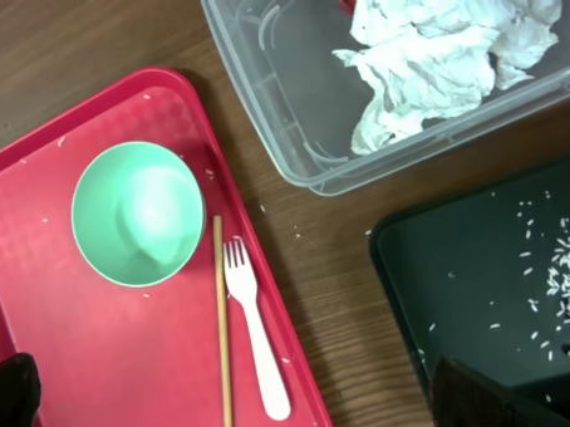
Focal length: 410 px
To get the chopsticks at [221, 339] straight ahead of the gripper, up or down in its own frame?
down
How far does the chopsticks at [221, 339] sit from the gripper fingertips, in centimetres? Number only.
27.5
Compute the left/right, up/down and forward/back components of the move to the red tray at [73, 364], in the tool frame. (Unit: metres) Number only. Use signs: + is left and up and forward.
(0.162, -0.225, 0.239)
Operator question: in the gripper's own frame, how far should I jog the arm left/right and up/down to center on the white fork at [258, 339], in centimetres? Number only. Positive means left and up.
(-2.0, -16.6)
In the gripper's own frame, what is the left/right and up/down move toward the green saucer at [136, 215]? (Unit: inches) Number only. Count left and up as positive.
(3.5, -2.9)
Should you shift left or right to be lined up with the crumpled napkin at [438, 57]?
right
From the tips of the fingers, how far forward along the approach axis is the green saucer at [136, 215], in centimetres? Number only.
26.7
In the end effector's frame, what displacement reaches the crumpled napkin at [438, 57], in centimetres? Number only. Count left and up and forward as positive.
(-14.9, 6.0, 25.1)
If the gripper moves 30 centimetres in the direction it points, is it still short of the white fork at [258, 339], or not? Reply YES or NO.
NO
